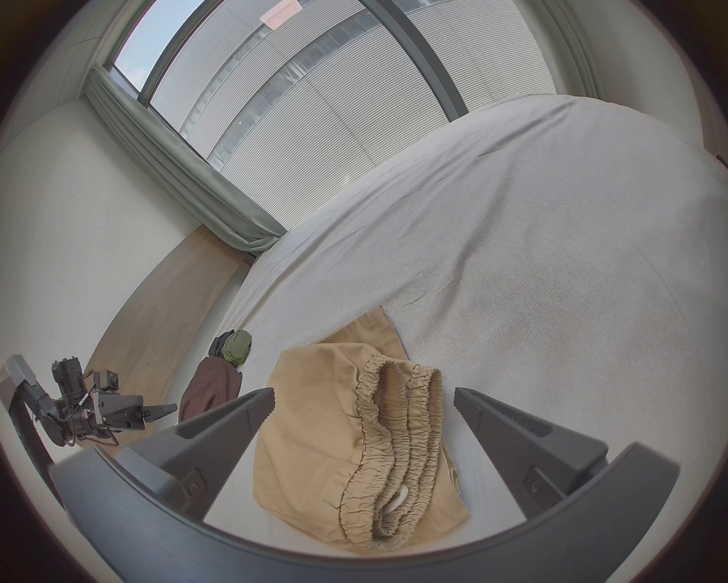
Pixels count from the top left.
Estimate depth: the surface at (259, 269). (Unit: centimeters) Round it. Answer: 104
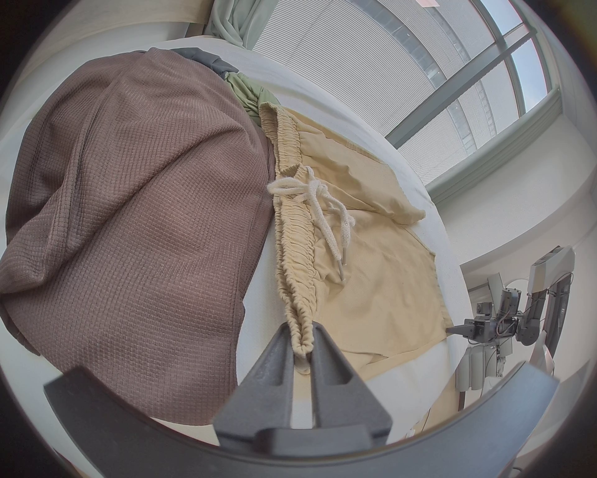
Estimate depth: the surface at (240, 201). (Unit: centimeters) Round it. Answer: 13
